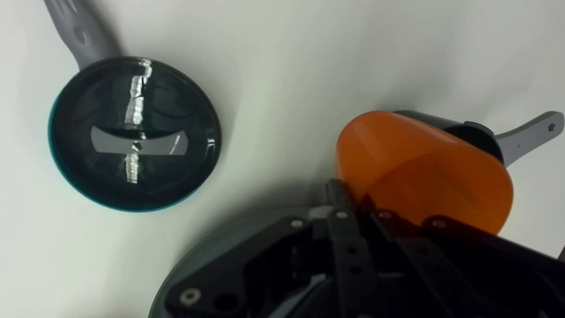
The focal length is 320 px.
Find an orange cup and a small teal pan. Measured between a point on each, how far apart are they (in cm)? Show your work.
Orange cup: at (408, 150), depth ≈ 15.2 cm
Small teal pan: at (136, 135), depth ≈ 23.8 cm
Difference across the image ≈ 16.8 cm
Depth difference = 23.8 - 15.2 = 8.6 cm
Straight-line distance = √(difference across the image² + depth difference²) = √(16.8² + 8.6²) = 18.9 cm
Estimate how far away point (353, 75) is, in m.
0.30
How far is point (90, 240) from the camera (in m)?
0.28
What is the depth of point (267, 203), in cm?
31.5
